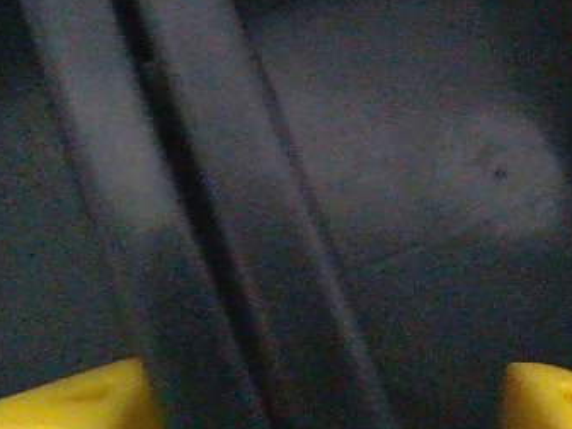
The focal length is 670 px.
From the viewpoint of this photo, point (312, 188) is fifteen centimetres away.
The camera sees point (395, 159) at a depth of fifteen centimetres.
As the crow flies, point (329, 218) to point (298, 126) is two centimetres.
